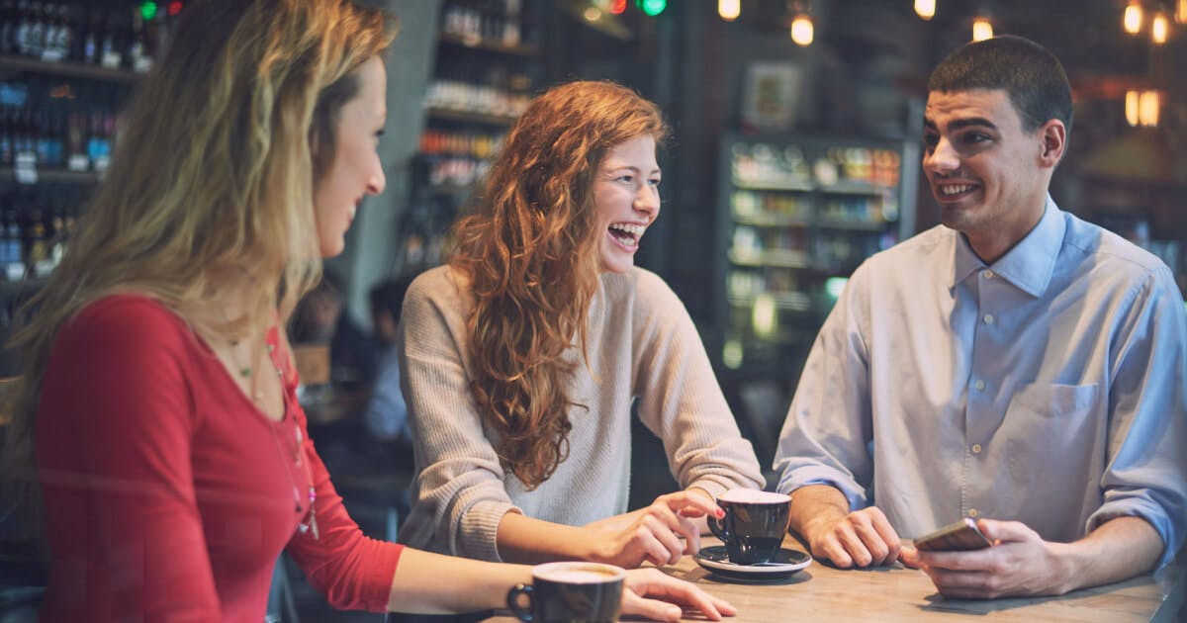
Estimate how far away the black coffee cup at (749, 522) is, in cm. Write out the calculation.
Edge pixels: (707, 521), (789, 521)
Actual size ≈ 10.7 cm
Size in pixels = 789 − 707 = 82 px
Focal length ≈ 1170 px
Depth = focal length × actual size / size in pixels = 1170 × 10.7 / 82 = 152.7 cm
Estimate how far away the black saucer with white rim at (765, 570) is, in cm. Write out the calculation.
Edge pixels: (694, 560), (810, 565)
Actual size ≈ 15.4 cm
Size in pixels = √((810 − 694)² + (565 − 560)²) = 116 px
Depth = focal length × actual size / size in pixels = 1170 × 15.4 / 116 = 155.3 cm
